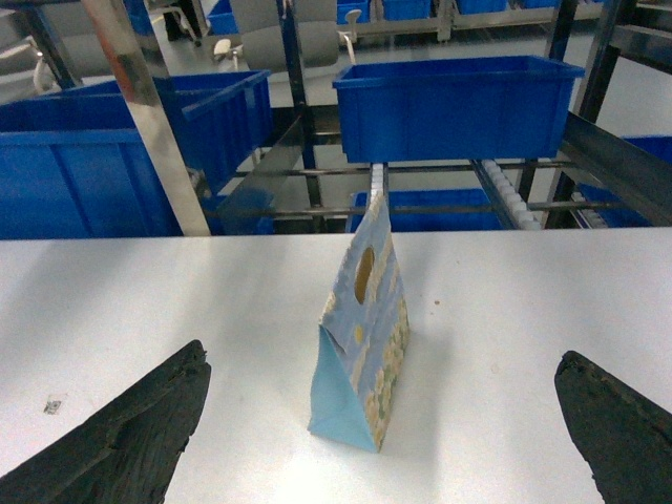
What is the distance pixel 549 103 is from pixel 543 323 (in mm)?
598

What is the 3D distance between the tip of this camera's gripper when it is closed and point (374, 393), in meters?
0.21

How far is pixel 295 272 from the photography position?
0.47 metres

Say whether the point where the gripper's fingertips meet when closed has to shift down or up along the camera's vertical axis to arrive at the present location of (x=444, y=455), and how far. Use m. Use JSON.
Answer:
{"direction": "down", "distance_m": 0.121}

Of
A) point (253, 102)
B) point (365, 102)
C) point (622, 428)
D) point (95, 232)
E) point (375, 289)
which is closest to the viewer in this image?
point (622, 428)

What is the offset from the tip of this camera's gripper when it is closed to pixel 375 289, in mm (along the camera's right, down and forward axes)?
(12, -2, 189)

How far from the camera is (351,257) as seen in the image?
0.829 feet

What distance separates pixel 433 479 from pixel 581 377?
24.5 cm

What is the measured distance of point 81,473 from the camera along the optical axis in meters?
0.06

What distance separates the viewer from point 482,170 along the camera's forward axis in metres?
0.86

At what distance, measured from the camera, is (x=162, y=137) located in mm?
448

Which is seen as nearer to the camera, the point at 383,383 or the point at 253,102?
the point at 383,383

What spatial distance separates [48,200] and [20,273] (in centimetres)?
13.9

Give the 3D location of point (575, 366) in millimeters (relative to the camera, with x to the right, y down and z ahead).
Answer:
(51, 24, 93)

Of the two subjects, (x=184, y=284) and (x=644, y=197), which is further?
(x=644, y=197)

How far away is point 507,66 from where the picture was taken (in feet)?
3.39

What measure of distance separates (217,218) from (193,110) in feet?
0.68

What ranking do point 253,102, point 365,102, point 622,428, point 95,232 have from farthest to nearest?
point 253,102 → point 365,102 → point 95,232 → point 622,428

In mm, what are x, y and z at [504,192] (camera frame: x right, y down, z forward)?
(278, -116, 731)

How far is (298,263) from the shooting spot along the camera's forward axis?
1.582ft

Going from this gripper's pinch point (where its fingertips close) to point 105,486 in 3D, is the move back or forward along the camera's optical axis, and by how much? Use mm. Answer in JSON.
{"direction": "back", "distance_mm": 37}

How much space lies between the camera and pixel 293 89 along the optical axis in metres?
1.09

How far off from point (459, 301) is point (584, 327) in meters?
0.11

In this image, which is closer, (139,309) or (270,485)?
(270,485)

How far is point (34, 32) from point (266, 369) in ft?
3.90

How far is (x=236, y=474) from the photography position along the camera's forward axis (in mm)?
313

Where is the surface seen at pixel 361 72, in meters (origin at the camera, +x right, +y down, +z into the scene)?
(0.043, -0.469, 1.056)
